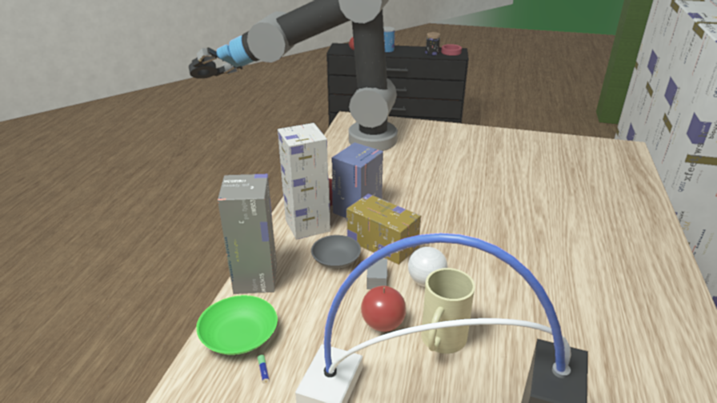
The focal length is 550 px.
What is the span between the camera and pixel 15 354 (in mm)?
1794

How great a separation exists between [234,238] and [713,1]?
1913 millimetres

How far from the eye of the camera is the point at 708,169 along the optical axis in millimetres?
1623

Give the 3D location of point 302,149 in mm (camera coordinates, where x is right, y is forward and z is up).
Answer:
(-96, 952, 89)

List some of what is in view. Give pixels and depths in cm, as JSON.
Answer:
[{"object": "block", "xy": [377, 274], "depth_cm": 92.3}, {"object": "box", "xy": [355, 176], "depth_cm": 103.8}, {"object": "mug", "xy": [447, 309], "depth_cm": 76.5}]

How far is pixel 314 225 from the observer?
3.429 feet

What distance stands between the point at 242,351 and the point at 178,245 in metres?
1.613

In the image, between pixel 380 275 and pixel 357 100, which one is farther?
pixel 357 100

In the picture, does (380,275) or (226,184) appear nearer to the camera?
(226,184)

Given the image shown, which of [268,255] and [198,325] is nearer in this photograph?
[198,325]

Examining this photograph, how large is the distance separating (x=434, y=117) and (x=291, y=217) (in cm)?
193.5

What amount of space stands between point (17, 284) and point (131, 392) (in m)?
0.772

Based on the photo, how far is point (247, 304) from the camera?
876 millimetres

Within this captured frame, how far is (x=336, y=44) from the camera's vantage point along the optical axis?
2.866 m

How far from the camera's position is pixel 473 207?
114.1cm

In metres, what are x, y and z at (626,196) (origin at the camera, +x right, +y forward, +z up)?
(0.571, 1.179, 0.011)

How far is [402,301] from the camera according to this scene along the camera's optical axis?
83.3 cm

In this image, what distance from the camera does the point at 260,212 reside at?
83.4 centimetres
